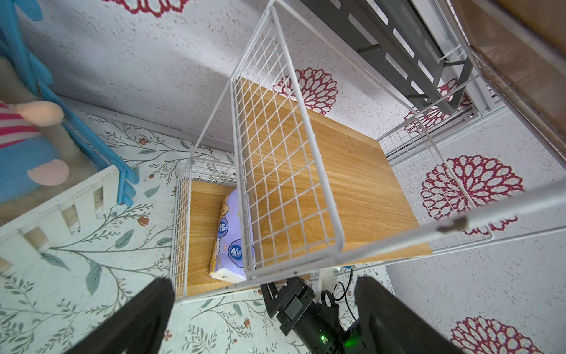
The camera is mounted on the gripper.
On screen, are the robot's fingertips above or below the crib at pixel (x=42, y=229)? The robot's fingertips appear below the crib at pixel (x=42, y=229) in the camera image.
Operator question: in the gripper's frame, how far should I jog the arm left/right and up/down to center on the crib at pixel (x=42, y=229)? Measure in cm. It's 23.8 centimeters left and 5.3 centimeters down.
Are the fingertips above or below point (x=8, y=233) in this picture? In the picture, the fingertips are below point (x=8, y=233).
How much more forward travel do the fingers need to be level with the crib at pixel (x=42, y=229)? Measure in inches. 3.9 inches from the fingertips.
